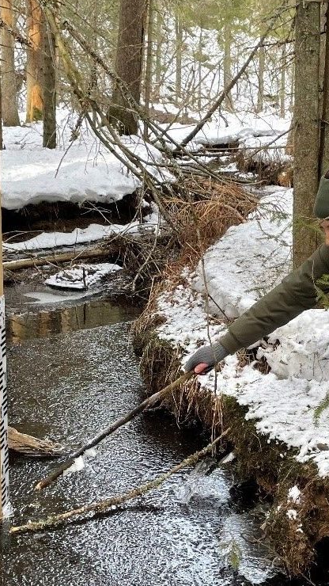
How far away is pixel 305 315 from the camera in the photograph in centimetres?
465

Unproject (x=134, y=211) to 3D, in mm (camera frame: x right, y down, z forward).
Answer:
(-508, -1369, 11519)

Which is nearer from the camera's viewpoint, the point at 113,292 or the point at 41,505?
the point at 41,505

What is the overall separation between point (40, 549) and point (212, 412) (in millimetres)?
1658

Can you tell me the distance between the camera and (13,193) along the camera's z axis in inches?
429

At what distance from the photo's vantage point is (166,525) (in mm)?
4170

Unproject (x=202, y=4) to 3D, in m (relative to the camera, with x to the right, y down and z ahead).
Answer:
(0.67, -5.02, 12.05)

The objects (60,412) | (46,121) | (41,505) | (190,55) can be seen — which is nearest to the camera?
(41,505)

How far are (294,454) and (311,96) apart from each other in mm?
2571

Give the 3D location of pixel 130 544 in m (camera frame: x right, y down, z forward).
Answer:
(-0.20, 1.48, 3.99)

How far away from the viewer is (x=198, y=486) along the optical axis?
15.1 ft

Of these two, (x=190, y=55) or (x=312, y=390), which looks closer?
(x=312, y=390)

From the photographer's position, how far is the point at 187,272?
23.8 ft

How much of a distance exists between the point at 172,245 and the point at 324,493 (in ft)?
16.7

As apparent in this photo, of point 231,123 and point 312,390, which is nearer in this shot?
point 312,390

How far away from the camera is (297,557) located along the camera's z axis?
3539mm

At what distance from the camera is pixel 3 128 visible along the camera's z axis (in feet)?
59.8

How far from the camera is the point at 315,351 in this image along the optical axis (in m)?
4.35

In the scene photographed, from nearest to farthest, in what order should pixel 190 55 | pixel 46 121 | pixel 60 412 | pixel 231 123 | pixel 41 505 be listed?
pixel 41 505, pixel 60 412, pixel 190 55, pixel 46 121, pixel 231 123

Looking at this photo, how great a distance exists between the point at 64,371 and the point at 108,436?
4.46 ft

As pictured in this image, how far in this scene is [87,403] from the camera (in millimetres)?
5867

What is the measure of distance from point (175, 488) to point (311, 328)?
1.42 metres

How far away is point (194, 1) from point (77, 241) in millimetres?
7011
